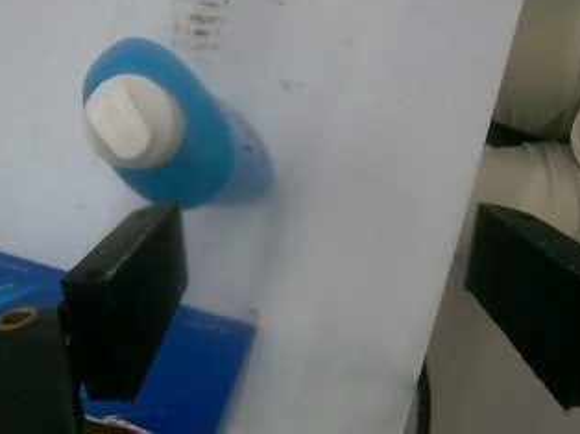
Any idea how wide the white cap at 132,109 is? Answer: 1.2in.
